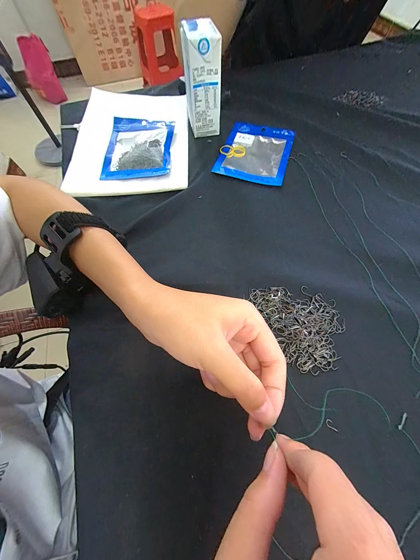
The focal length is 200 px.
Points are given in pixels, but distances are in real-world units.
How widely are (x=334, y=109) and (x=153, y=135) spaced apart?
0.987ft

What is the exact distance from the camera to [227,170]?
289 mm

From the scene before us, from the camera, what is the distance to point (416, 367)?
0.581ft

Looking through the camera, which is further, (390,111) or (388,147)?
(390,111)

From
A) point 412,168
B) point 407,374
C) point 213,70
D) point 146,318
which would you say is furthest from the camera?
point 412,168

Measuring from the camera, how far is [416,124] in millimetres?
332

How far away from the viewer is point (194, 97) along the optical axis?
0.286 metres

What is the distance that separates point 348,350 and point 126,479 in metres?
0.373

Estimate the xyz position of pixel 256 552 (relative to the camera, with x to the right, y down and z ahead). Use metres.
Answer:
(0.019, 0.113, 0.083)

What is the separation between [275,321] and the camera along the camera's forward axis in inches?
7.69

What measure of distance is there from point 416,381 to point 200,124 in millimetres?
399

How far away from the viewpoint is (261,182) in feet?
0.920

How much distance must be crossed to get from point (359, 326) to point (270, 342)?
0.115m

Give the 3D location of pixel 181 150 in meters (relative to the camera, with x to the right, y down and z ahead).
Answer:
(-0.047, -0.217, 0.346)

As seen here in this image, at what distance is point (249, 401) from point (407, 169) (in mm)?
375

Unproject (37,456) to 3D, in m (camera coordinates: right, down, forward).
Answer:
(-0.194, 0.200, 0.225)

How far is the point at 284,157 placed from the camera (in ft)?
0.987

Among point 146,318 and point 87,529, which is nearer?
point 146,318

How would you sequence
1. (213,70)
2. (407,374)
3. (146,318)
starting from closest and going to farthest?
(146,318) < (407,374) < (213,70)

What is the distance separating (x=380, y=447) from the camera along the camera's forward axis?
155mm

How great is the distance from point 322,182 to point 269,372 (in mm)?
266

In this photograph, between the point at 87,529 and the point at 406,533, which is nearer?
the point at 406,533

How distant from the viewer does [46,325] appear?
352mm
